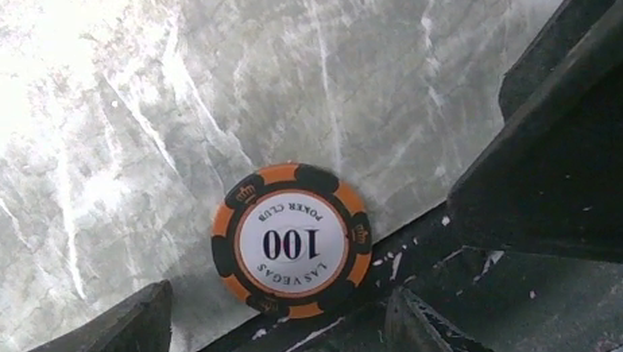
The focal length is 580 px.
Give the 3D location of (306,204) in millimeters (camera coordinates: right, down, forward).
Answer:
(-1, 7, 143)

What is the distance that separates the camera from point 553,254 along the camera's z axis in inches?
3.79

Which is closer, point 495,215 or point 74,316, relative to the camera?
point 495,215

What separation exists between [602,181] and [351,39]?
2.70 inches

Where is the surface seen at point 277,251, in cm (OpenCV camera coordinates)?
(-0.9, 1.9, 14.5)

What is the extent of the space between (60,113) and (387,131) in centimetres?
7.8

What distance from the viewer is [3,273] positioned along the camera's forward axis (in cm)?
14.6

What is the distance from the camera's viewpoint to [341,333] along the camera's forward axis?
154 millimetres

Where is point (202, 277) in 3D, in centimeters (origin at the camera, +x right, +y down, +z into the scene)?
(-2.8, 2.6, 14.9)

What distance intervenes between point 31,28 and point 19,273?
6.1cm

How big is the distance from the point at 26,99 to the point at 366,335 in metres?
0.103

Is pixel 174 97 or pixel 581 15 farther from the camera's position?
pixel 174 97

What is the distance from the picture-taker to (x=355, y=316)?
0.501 ft

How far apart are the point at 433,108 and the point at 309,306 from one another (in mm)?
58

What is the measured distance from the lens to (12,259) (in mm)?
145

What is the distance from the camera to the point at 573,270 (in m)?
0.152

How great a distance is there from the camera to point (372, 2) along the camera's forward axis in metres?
0.134

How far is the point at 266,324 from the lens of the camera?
15.3 centimetres

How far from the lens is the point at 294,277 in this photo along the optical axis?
147mm

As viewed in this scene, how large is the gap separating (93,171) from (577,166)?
0.107 meters
